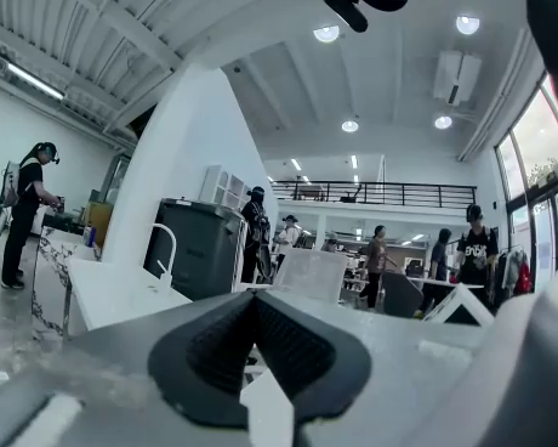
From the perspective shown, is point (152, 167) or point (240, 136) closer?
point (152, 167)

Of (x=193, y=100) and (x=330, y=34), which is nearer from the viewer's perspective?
(x=193, y=100)

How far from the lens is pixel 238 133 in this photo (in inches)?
125.35

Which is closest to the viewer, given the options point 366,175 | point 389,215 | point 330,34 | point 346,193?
point 330,34

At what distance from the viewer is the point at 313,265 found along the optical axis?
128.3 centimetres

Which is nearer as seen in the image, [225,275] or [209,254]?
[209,254]

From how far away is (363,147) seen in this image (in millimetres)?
6197

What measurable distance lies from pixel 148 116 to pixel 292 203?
501.4cm

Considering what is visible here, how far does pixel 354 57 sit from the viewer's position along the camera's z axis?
11.983ft

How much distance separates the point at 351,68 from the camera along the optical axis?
402.9 cm

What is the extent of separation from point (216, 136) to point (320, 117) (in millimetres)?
5218

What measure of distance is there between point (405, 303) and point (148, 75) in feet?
12.547

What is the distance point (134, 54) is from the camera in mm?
1204

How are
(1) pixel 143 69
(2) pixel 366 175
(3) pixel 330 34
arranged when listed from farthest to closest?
(2) pixel 366 175 → (3) pixel 330 34 → (1) pixel 143 69

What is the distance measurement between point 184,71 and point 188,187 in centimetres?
152.8

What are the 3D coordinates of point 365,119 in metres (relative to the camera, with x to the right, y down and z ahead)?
(3.354, -3.719, 5.981)

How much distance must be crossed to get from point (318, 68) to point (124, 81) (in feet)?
16.400

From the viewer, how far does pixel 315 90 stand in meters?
5.074

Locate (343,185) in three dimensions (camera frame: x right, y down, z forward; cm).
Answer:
(248.2, -139.8, 679.2)

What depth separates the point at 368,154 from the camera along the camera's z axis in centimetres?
646.7

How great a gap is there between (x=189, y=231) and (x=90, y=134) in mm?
4080

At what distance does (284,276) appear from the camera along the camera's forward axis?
1343 mm

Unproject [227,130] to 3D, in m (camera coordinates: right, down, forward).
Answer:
(-0.881, -1.638, 2.871)
